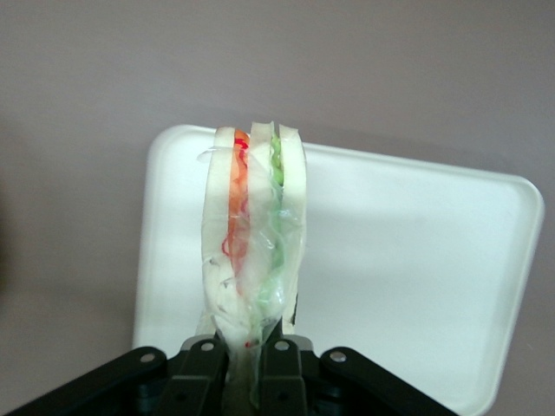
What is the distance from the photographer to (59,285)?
1.030 ft

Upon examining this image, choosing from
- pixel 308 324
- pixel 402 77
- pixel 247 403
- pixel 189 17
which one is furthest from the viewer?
pixel 308 324

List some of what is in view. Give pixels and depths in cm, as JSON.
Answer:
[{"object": "sandwich", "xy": [253, 235], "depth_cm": 13.5}]

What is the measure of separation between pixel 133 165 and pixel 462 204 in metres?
0.320

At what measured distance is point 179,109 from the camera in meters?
0.301

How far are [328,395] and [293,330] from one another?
3.8 cm

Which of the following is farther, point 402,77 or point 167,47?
point 402,77

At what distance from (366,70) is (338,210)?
13.2 centimetres

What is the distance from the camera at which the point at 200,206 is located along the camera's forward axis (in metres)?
0.313

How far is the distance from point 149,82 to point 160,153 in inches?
2.46

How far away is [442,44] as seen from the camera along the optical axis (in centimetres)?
31.3

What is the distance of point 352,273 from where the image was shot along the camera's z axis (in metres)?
0.337

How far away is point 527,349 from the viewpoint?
0.371 metres

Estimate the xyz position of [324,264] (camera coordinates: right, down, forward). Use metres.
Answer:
(0.044, 0.052, 0.333)

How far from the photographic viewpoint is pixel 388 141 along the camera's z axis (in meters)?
0.322

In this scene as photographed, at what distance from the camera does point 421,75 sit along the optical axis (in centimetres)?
31.6

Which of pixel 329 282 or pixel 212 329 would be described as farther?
pixel 329 282

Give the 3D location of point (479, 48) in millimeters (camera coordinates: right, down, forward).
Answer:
(189, -156, 317)
